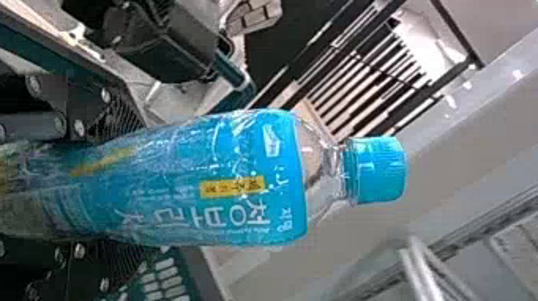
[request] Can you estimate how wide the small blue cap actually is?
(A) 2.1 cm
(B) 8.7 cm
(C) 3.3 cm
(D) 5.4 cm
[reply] A
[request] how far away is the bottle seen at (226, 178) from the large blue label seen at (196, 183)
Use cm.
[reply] 1.1 cm.
